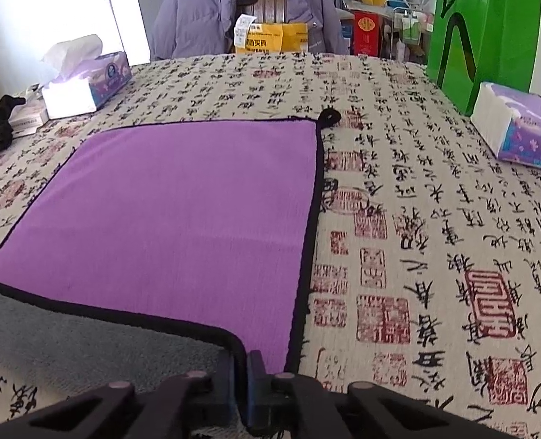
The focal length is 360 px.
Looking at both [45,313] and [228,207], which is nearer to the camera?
[45,313]

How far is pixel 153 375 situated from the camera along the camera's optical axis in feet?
0.482

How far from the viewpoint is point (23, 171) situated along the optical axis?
1.304ft

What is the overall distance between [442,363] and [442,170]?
8.29 inches

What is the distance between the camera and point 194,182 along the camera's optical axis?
32.2 centimetres

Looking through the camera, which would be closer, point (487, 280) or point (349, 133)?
point (487, 280)

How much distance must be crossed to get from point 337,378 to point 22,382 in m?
0.194

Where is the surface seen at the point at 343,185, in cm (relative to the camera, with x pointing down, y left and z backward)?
(-3.1, -6.5, -31.6)

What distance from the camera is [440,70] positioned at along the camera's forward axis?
1.620 feet

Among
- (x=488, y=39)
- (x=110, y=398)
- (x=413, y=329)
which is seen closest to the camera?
(x=110, y=398)

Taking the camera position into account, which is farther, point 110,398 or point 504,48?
point 504,48

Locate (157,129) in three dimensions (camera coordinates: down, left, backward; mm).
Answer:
(-113, 134, -413)

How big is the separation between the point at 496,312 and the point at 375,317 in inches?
3.63

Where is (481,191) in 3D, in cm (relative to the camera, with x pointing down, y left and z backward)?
(-3.4, -20.5, -30.7)

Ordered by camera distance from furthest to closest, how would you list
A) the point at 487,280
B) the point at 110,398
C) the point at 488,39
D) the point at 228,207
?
1. the point at 488,39
2. the point at 228,207
3. the point at 487,280
4. the point at 110,398

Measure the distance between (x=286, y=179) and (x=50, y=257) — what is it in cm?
21.8

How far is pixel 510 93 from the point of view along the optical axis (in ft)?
1.098

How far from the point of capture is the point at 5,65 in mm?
2675

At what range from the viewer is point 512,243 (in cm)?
25.7

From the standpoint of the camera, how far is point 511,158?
1.108ft

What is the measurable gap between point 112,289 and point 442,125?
409mm

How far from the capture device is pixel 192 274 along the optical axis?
0.243m

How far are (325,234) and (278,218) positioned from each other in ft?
0.128
